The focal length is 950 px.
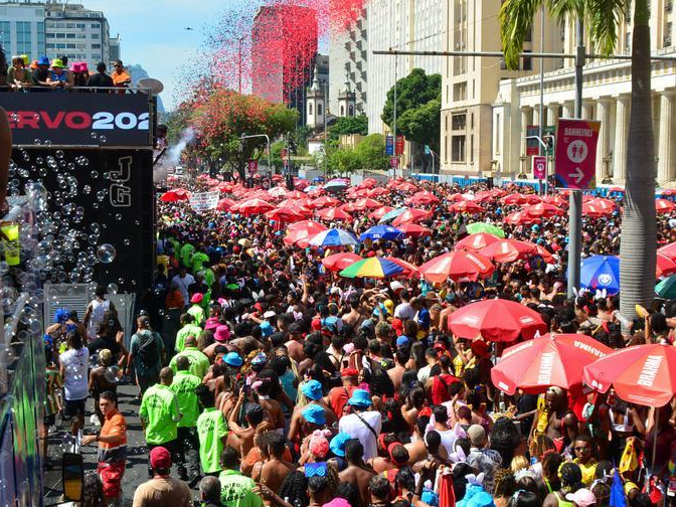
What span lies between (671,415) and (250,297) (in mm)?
9947

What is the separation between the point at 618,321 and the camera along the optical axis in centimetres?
1513

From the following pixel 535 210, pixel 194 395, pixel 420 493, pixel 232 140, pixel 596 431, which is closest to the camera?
pixel 420 493

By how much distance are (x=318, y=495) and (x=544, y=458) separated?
181 cm

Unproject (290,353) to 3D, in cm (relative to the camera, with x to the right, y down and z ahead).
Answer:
(-60, 125, 1193)

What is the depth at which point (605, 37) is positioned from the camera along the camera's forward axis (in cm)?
1594

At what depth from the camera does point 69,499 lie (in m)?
5.51

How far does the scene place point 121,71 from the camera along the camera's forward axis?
62.1 ft

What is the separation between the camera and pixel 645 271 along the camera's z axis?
15373 millimetres

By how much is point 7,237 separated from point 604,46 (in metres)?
13.5

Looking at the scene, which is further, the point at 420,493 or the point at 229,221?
the point at 229,221

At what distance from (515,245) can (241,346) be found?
26.2ft

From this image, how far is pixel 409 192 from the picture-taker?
49.8 m

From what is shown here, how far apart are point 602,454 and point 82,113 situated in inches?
451

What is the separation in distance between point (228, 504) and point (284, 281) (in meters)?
10.8

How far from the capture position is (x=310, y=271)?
68.6ft

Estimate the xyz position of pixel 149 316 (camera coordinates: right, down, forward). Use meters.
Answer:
(-3.47, 1.16, 17.52)

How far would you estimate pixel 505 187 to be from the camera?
49.6 metres

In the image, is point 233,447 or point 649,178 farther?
point 649,178

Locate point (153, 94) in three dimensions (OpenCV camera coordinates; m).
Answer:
(-3.21, -2.77, 16.54)

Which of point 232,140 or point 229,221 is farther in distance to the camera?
point 232,140

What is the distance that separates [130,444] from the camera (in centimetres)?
1262

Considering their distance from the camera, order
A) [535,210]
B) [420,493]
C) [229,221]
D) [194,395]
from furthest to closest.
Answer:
[229,221] → [535,210] → [194,395] → [420,493]
